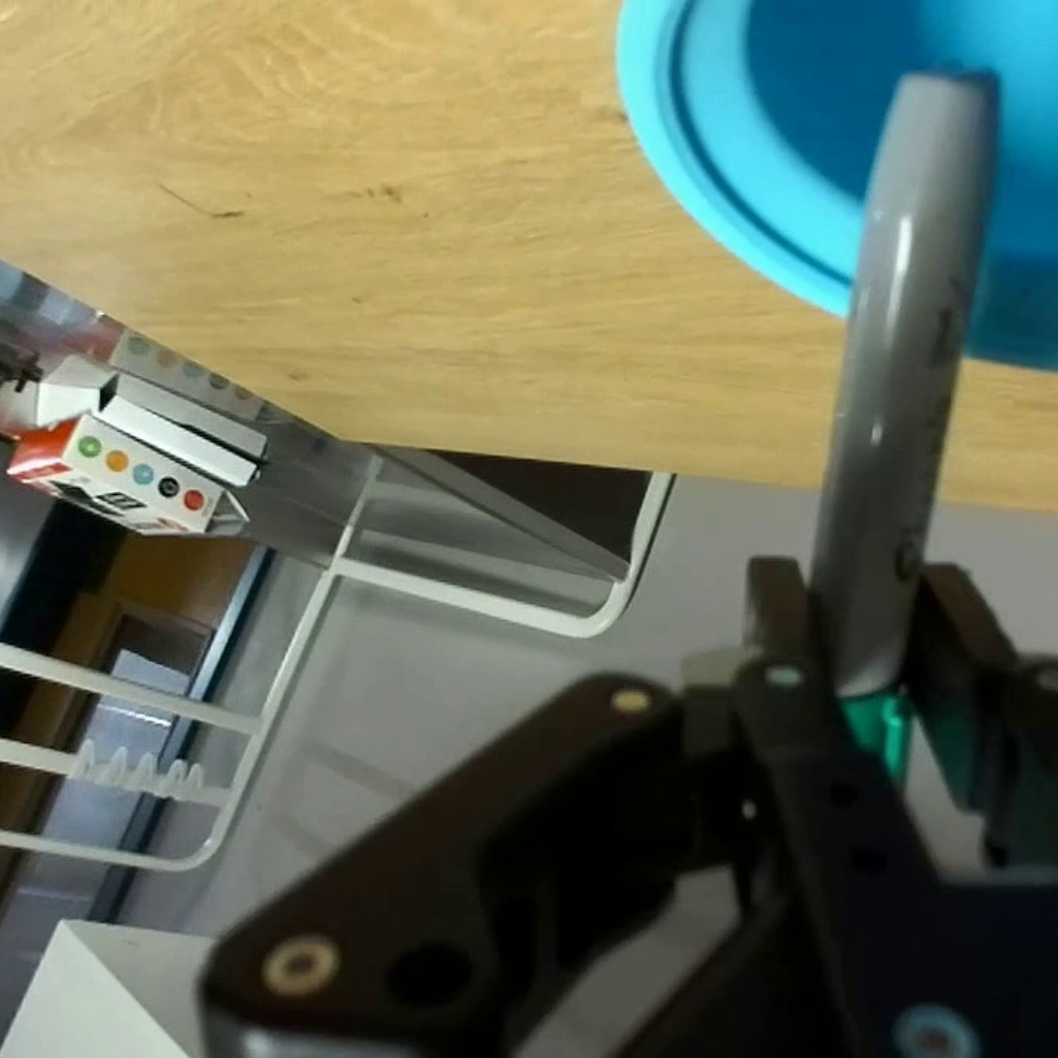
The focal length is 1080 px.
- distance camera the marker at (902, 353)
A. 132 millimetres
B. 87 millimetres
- A. 132 millimetres
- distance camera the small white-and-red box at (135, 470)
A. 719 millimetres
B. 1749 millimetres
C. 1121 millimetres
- C. 1121 millimetres
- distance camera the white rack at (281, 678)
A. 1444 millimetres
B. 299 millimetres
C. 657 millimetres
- A. 1444 millimetres
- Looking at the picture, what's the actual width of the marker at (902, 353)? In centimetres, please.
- 1.4 centimetres
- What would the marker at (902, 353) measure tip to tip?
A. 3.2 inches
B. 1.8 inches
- A. 3.2 inches
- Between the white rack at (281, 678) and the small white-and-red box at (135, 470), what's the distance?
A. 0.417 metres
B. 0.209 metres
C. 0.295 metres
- A. 0.417 metres
